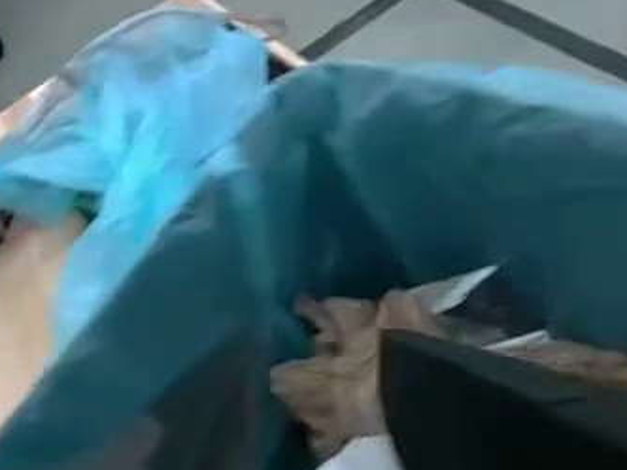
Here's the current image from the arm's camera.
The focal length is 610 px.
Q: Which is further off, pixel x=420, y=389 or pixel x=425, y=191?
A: Pixel x=425, y=191.
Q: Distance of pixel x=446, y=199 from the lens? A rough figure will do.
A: Approximately 24 centimetres.
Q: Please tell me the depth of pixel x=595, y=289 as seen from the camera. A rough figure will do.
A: Approximately 23 centimetres.
